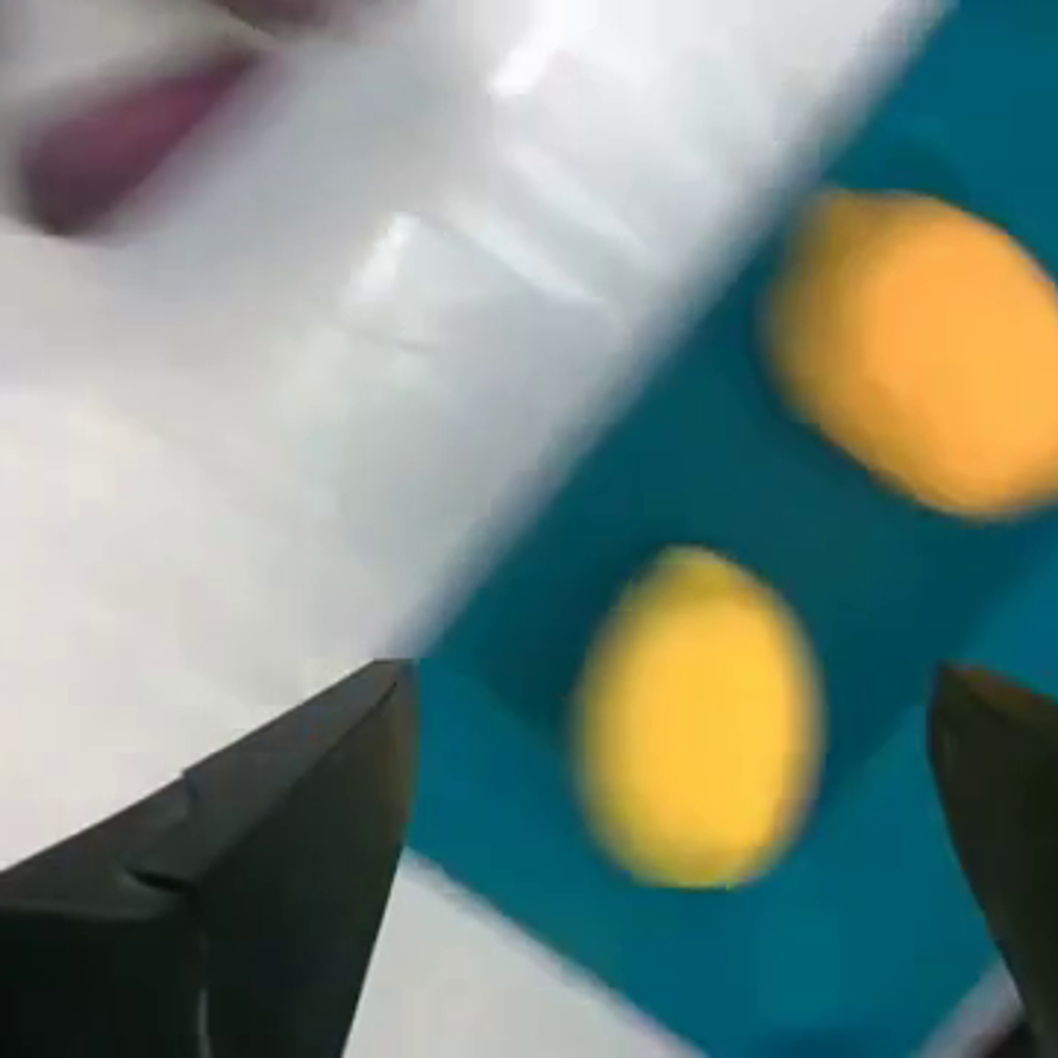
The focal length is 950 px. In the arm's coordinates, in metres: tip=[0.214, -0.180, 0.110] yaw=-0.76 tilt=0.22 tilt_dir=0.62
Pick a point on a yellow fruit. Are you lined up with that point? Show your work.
Yellow fruit: at (697, 689)
Where the gripper would land: (612, 547)
Error right in the picture ~ 0.014 m
Error up in the picture ~ -0.022 m
Picture right, in the arm's axes = (cos(yaw), sin(yaw)) = (cos(-0.76), sin(-0.76)) = (0.725, -0.689)
Picture up, in the arm's axes = (-sin(yaw), cos(yaw)) = (0.689, 0.725)
Move = error right * picture right + error up * picture up = 0.014 * (0.725, -0.689) + (-0.022) * (0.689, 0.725) = (-0.005, -0.026) m
New position = tip + move = (0.214, -0.180) + (-0.005, -0.026) = (0.209, -0.206) m
Distance to move = sqrt((-0.005)**2 + (-0.026)**2) = 0.026 m
Lined up (within 0.02 m)? 0.026 >= 0.02, so no
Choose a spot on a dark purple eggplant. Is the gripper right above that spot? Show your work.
Dark purple eggplant: at (98, 151)
Where the gripper would land: (612, 547)
Error right in the picture ~ -0.103 m
Error up in the picture ~ 0.080 m
Picture right, in the arm's axes = (cos(yaw), sin(yaw)) = (cos(-0.76), sin(-0.76)) = (0.725, -0.689)
Picture up, in the arm's axes = (-sin(yaw), cos(yaw)) = (0.689, 0.725)
Move = error right * picture right + error up * picture up = -0.103 * (0.725, -0.689) + 0.080 * (0.689, 0.725) = (-0.020, 0.129) m
New position = tip + move = (0.214, -0.180) + (-0.020, 0.129) = (0.194, -0.051) m
Distance to move = sqrt((-0.020)**2 + 0.129**2) = 0.131 m
Lined up (within 0.02 m)? 0.131 >= 0.02, so no
